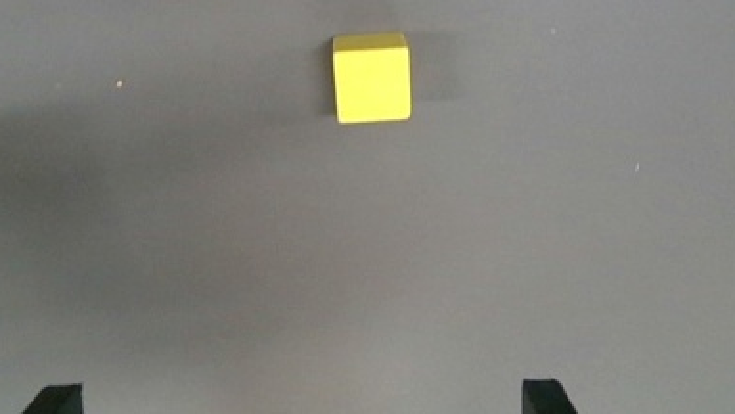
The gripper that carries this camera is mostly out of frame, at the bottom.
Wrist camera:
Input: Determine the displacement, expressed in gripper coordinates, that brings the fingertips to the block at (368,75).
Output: 1.0 in right, then 2.1 in up, then 13.2 in forward
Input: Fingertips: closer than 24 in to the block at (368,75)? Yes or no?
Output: yes
